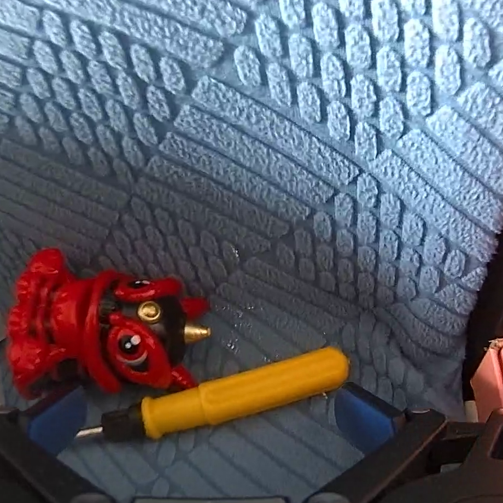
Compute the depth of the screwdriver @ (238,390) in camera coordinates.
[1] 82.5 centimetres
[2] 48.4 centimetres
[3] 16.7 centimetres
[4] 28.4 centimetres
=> [3]
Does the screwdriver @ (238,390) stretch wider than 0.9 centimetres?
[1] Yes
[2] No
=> [1]
